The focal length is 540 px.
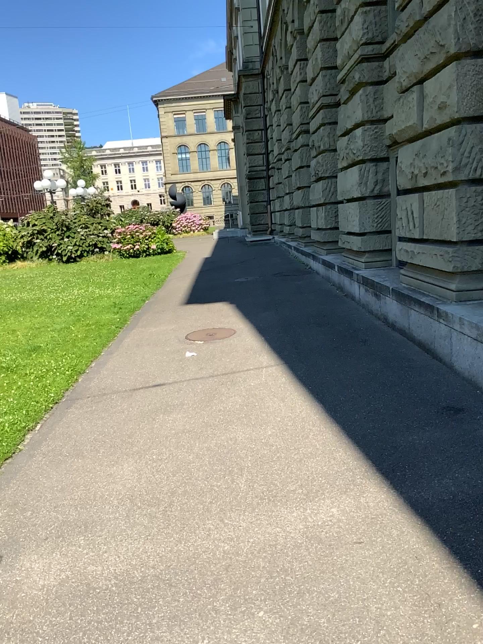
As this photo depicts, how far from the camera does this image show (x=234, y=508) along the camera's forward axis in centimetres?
288

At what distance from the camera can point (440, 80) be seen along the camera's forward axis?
471 centimetres

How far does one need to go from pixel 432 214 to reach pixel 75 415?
3.64 m

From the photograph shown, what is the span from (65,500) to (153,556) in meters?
0.84

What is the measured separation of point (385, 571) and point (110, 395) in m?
3.25

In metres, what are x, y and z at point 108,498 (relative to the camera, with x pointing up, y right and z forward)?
(-1.06, -0.77, 3.11)

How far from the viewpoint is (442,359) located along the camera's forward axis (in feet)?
15.6

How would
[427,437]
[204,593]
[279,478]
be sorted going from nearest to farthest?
[204,593]
[279,478]
[427,437]

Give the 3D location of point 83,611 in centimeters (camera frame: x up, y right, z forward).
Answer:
(-122, -65, 221)

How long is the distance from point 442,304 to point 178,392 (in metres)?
2.53

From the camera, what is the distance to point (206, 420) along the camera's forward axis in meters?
4.15

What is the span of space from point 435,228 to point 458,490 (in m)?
2.81

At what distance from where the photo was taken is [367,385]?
447 centimetres

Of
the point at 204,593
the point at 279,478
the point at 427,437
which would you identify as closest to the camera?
the point at 204,593

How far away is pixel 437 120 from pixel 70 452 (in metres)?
4.09

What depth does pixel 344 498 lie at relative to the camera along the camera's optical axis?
9.37 feet

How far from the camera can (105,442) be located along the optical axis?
3.89 metres

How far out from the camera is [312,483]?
3.06 m

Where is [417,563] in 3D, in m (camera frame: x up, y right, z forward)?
(-1.05, 0.75, 2.27)

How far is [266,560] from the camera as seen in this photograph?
2410 mm

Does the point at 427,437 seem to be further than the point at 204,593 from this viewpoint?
Yes

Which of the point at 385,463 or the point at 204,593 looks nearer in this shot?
the point at 204,593
